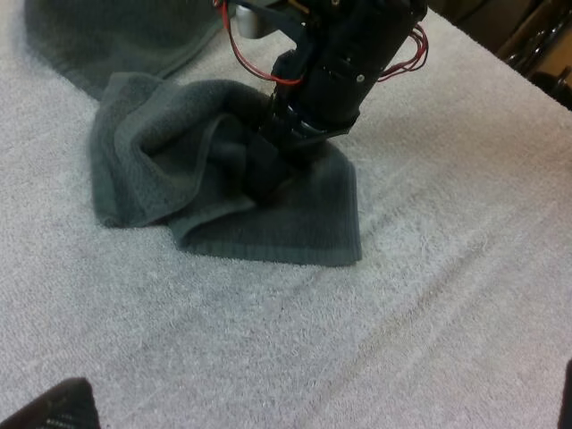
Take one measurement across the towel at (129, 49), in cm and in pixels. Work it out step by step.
Physical size ≈ 14.8 cm
Edges: (35, 49), (200, 49)
Apparent size = 200 − 35 = 165 px
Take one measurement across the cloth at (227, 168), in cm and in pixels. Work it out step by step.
Physical size ≈ 14.6 cm
Edges: (219, 255), (236, 83)
Apparent size = √((236 − 219)² + (255 − 83)²) = 173 px
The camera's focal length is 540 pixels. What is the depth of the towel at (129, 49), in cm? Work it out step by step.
Depth = focal length × physical size / apparent size = 540 × 14.8 / 165 = 48.4 cm
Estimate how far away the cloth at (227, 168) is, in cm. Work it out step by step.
Depth = focal length × physical size / apparent size = 540 × 14.6 / 173 = 45.6 cm
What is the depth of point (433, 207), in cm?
49.8
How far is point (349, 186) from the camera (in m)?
0.48
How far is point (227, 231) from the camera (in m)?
0.44
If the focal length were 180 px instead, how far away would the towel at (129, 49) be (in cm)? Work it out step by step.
Depth = focal length × physical size / apparent size = 180 × 14.8 / 165 = 16.1 cm
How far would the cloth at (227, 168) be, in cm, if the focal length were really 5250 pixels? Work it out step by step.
Depth = focal length × physical size / apparent size = 5250 × 14.6 / 173 = 443.1 cm
